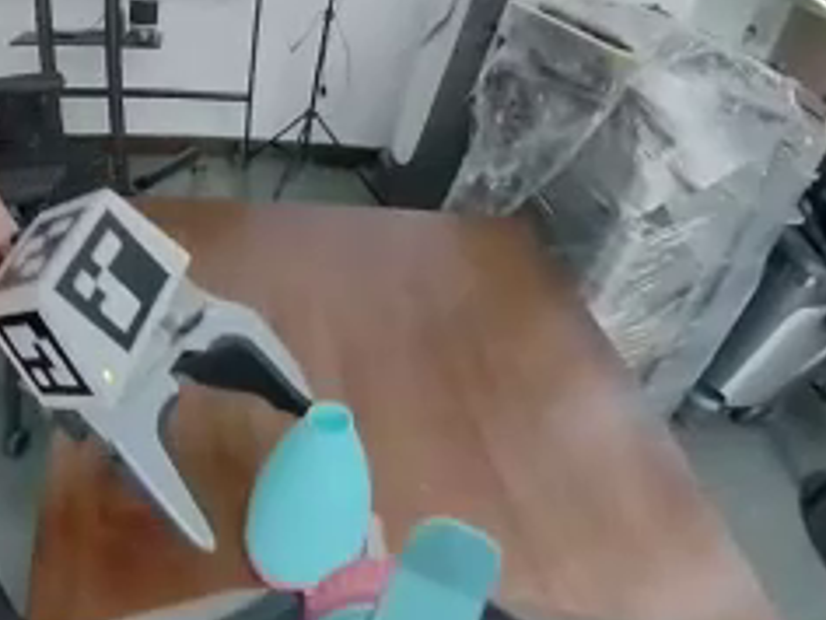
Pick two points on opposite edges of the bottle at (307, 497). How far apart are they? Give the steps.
Real span ~ 7.1 cm
Endpoints: (250, 497), (369, 497)
Apparent span = 369 - 250 = 119 px
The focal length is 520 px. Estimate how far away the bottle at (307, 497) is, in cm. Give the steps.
Distance from the camera = focal length * real span / apparent span = 520 * 7.1 / 119 = 31.0 cm
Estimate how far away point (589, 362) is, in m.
0.58
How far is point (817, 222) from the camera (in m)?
1.28
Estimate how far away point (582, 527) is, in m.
0.42
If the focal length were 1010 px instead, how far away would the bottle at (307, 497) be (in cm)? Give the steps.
Distance from the camera = focal length * real span / apparent span = 1010 * 7.1 / 119 = 60.3 cm
